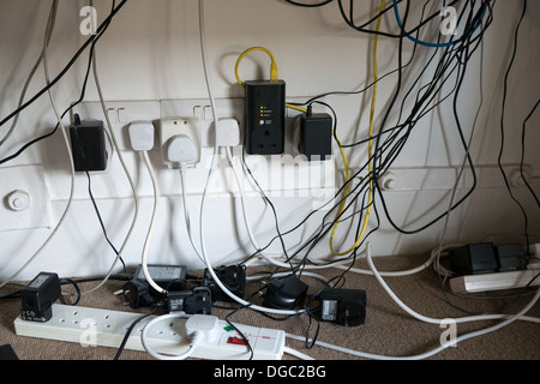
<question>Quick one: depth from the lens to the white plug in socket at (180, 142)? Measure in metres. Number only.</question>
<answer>1.296</answer>
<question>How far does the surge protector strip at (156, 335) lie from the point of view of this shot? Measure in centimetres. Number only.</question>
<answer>123.1</answer>
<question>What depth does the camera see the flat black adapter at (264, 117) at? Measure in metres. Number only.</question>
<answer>1.311</answer>
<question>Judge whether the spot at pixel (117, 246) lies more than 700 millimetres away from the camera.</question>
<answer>yes</answer>
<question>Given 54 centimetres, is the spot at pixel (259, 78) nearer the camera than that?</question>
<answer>no</answer>
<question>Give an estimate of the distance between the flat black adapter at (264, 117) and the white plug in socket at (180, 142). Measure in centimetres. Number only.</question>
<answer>14.9</answer>
